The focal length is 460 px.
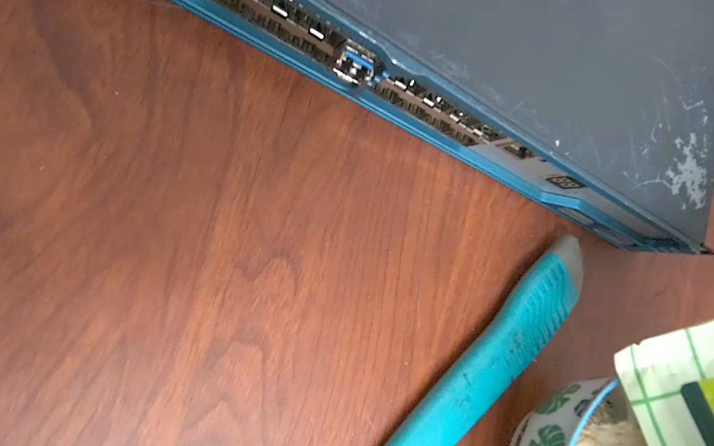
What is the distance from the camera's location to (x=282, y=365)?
0.598ft

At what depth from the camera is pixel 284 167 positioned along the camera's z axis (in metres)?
0.183

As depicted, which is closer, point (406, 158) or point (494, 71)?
point (494, 71)

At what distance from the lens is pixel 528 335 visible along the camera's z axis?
9.05 inches

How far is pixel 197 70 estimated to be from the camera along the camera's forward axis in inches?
6.62

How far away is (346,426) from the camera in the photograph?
0.643ft

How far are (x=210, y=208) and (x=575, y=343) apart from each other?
219 mm

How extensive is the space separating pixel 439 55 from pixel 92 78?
0.117 metres

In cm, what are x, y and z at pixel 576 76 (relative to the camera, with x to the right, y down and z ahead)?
(9.4, -5.8, 20.0)

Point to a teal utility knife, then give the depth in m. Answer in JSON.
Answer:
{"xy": [481, 377], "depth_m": 0.216}

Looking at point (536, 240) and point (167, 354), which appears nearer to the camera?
point (167, 354)

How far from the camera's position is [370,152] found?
0.663 feet

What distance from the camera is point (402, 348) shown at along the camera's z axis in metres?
0.210

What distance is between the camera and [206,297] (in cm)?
16.8

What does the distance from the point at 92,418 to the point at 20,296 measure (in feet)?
0.143

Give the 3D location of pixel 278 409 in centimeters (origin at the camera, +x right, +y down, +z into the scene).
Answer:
(-3.1, 7.0, 18.2)

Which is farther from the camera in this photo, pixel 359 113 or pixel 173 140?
pixel 359 113

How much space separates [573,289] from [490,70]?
0.421 feet
